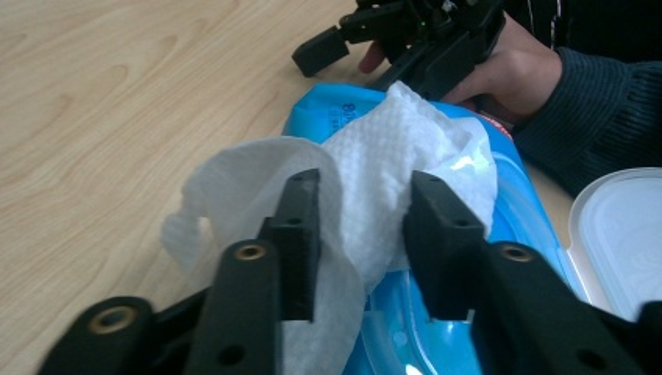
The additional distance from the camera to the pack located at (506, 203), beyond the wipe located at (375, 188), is four centimetres.
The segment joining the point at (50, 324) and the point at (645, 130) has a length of thirty-four centimetres.
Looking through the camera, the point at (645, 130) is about twenty-two centimetres away.
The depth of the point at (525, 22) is twenty-five centimetres.
